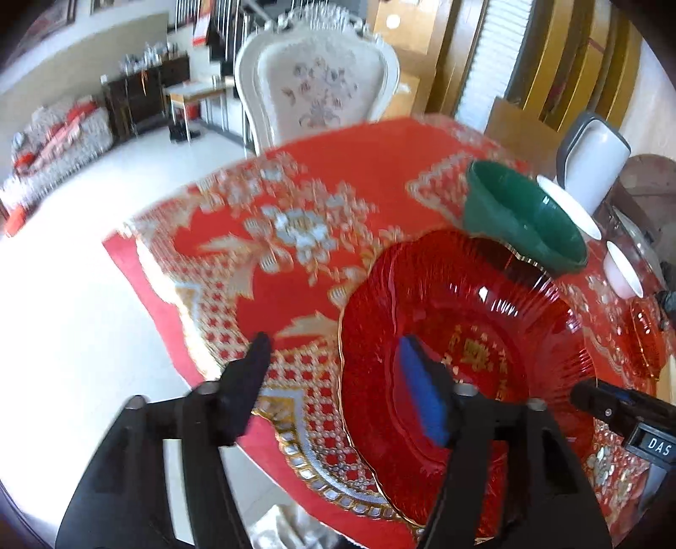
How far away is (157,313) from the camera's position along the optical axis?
17.3cm

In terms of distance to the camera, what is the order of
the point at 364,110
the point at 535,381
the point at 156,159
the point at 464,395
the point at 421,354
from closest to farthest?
1. the point at 464,395
2. the point at 421,354
3. the point at 535,381
4. the point at 364,110
5. the point at 156,159

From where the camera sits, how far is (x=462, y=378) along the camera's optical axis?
15.4 centimetres

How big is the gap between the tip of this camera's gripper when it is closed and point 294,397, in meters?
0.043

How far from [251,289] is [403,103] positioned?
1.163m

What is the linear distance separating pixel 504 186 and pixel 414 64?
3.112ft

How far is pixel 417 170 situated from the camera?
13.03 inches

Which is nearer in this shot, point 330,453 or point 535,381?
point 330,453

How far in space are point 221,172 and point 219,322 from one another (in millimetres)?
195

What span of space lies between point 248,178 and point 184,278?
14.1 cm

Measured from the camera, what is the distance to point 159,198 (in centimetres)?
135.9

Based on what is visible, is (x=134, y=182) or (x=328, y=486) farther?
(x=134, y=182)

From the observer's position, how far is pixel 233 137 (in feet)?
6.416

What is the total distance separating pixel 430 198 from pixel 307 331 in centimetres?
22.2

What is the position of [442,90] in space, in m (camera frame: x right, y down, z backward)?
(0.472, -0.815, -0.855)

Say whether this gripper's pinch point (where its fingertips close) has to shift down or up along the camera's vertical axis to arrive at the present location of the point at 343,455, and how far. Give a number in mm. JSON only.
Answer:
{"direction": "down", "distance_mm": 65}

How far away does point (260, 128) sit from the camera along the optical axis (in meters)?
0.635

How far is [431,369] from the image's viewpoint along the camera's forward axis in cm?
8.8

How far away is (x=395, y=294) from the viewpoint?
0.155 metres

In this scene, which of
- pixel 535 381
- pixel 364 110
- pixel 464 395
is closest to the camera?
pixel 464 395

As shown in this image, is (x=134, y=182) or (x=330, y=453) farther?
(x=134, y=182)

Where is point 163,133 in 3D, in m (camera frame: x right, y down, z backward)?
(-1.809, -1.517, -2.006)

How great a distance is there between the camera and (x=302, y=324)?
0.555 ft

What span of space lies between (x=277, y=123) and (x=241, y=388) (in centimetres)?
74.9

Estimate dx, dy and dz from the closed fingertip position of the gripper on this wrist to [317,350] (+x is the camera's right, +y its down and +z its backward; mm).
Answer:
(-11, 11, -29)

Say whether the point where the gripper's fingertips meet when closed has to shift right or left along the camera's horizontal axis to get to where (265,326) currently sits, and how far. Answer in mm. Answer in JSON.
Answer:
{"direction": "left", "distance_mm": 45}

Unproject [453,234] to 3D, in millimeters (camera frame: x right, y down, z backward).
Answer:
(86, -31, -174)
